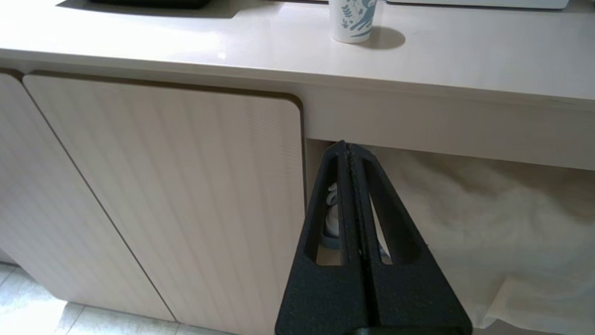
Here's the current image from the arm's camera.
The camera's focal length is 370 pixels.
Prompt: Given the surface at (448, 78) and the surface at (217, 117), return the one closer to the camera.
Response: the surface at (448, 78)

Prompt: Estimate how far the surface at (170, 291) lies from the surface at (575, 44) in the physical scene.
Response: 37.8 inches

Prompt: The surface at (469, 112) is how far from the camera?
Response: 16.5 inches

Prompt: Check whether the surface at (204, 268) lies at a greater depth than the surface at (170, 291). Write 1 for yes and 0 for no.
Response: 0

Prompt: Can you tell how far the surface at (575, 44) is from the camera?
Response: 18.4 inches

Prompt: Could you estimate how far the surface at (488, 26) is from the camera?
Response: 20.3 inches

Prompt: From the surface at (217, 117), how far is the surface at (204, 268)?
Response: 17.0 inches

